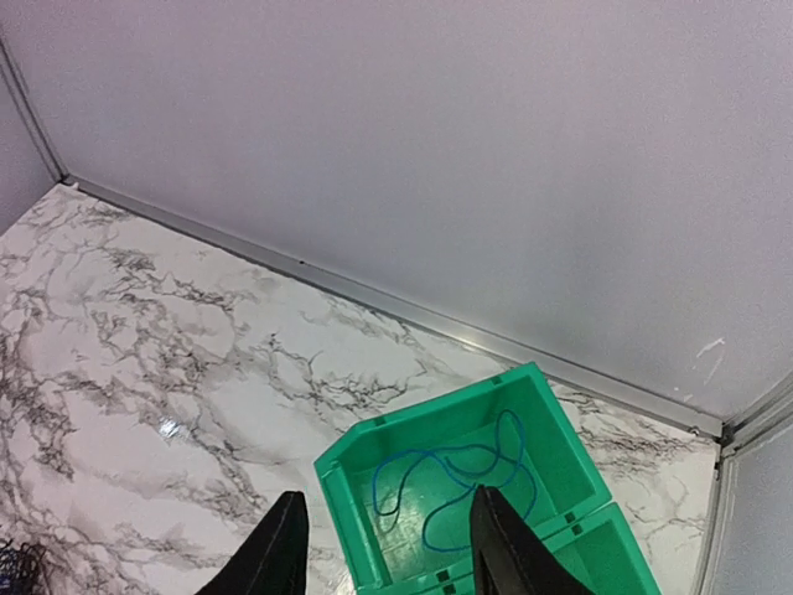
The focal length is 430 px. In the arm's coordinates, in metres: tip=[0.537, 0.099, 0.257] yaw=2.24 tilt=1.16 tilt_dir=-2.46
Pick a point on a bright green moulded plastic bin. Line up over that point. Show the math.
Bright green moulded plastic bin: pixel (409, 567)
Where the gripper would land: (396, 572)
Error right in the image ≈ 0.011 m
Error up in the image ≈ 0.004 m
Image right, in the arm's axes = (cos(yaw), sin(yaw)) = (cos(2.24), sin(2.24)) = (-0.620, 0.784)
Image up, in the arm's axes = (-sin(yaw), cos(yaw)) = (-0.784, -0.620)
Move = error right × image right + error up × image up = 0.011 × (-0.620, 0.784) + 0.004 × (-0.784, -0.620) = (-0.010, 0.006) m
Target = tip + move = (0.537, 0.099) + (-0.010, 0.006) = (0.527, 0.105) m
Distance to move = √((-0.010)² + 0.006²) = 0.012 m
Already lined up (within 0.02 m)? 0.012 < 0.02, so yes
